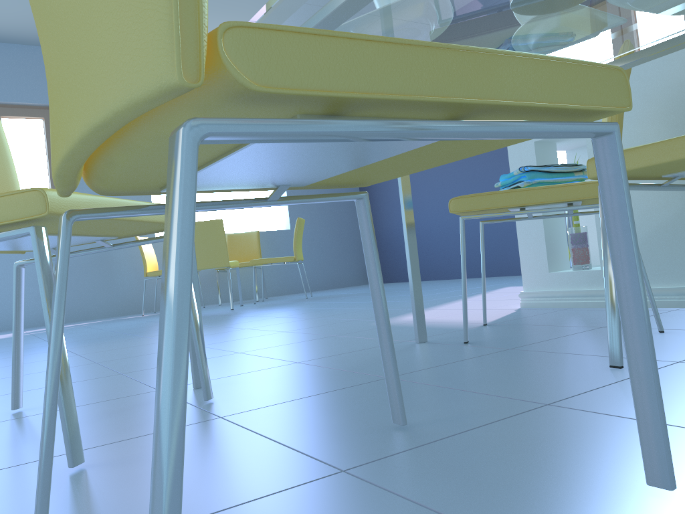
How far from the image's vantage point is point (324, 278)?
6.74m

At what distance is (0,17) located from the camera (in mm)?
4717

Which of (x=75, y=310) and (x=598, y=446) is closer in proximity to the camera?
(x=598, y=446)

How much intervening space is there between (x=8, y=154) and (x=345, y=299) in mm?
3180

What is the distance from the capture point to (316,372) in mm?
1342

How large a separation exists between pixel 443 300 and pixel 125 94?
2880 mm

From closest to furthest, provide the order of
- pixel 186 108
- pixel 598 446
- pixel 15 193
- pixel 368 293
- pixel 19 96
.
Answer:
pixel 186 108
pixel 598 446
pixel 15 193
pixel 368 293
pixel 19 96

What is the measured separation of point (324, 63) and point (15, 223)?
64 centimetres

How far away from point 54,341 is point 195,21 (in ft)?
1.25

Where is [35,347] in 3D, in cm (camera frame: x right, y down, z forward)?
(-150, 44, 291)

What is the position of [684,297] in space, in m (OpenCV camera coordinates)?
(1.03, 0.12, 1.78)

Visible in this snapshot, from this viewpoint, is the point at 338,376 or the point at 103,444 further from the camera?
the point at 338,376

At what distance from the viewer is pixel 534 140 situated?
7.26 feet

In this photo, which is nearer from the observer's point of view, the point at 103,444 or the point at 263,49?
the point at 263,49

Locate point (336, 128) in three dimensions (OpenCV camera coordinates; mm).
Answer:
(-4, -76, 351)

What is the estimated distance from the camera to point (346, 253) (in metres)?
6.93

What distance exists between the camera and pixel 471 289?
152 inches

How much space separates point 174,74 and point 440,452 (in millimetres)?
549

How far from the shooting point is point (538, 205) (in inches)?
59.0

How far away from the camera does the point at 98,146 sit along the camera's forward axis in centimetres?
44

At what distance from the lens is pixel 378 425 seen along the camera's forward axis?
0.84 m

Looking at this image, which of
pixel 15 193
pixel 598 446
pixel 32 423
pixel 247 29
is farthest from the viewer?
pixel 32 423

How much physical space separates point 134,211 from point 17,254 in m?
5.20
